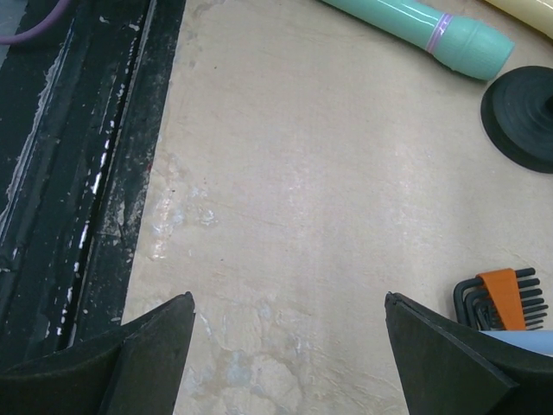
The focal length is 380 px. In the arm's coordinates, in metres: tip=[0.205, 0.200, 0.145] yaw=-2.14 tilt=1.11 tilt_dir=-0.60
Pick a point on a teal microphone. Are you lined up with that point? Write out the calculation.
Teal microphone: pixel (462, 42)
Going straight down, the gripper lands at: (280, 330)
Error right in the image: about 0.166 m
Error up in the image: about 0.250 m
Image right, in the arm's axes = (cos(yaw), sin(yaw)) = (cos(-2.14), sin(-2.14)) = (-0.539, -0.842)
Image up, in the arm's axes = (-sin(yaw), cos(yaw)) = (0.842, -0.539)
Move = error right * image right + error up * image up = 0.166 * (-0.539, -0.842) + 0.250 * (0.842, -0.539) = (0.121, -0.275) m
Target = tip + move = (0.205, 0.200) + (0.121, -0.275) = (0.326, -0.075) m
Length of the move = sqrt(0.121^2 + (-0.275)^2) = 0.300 m
Lined up (within 0.02 m)? 0.300 >= 0.02, so no
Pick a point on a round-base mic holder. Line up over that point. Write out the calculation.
Round-base mic holder: pixel (546, 142)
Going straight down, the gripper lands at: (280, 330)
Error right in the image: about 0.231 m
Error up in the image: about 0.154 m
Image right, in the arm's axes = (cos(yaw), sin(yaw)) = (cos(-2.14), sin(-2.14)) = (-0.539, -0.842)
Image up, in the arm's axes = (-sin(yaw), cos(yaw)) = (0.842, -0.539)
Move = error right * image right + error up * image up = 0.231 * (-0.539, -0.842) + 0.154 * (0.842, -0.539) = (0.005, -0.278) m
Target = tip + move = (0.205, 0.200) + (0.005, -0.278) = (0.210, -0.078) m
Length of the move = sqrt(0.005^2 + (-0.278)^2) = 0.278 m
Already lined up (within 0.02 m)? 0.278 >= 0.02, so no
